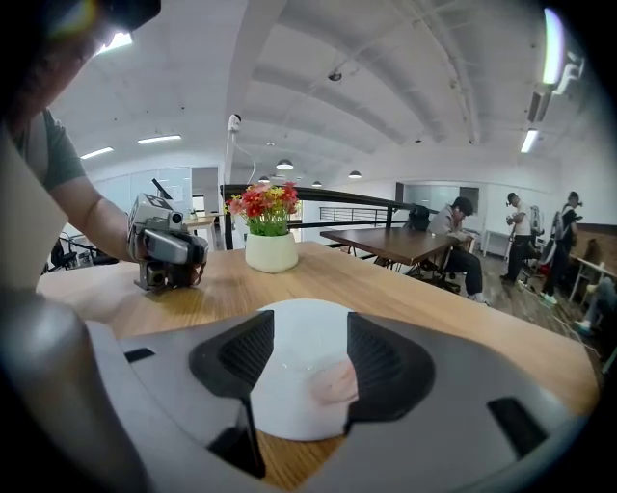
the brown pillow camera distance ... No brown pillow visible.
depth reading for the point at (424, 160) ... 435 centimeters.
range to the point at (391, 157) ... 525 centimeters.
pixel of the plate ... (294, 343)
